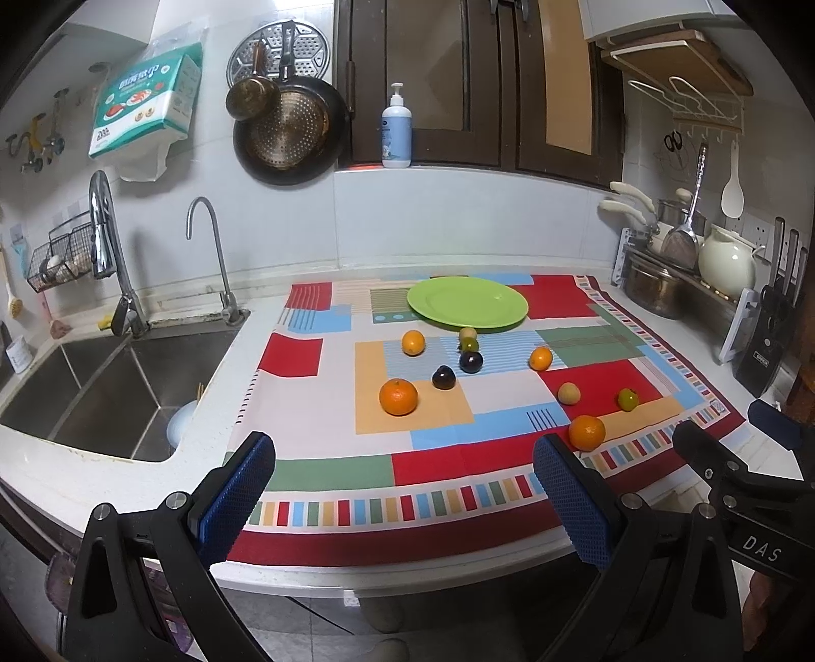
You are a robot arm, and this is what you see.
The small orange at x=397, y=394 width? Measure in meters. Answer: 0.041m
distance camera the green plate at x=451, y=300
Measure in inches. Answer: 22.9in
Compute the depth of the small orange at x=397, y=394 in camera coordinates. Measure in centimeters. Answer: 32.5cm
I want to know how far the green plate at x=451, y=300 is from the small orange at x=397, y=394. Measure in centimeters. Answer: 30.6cm
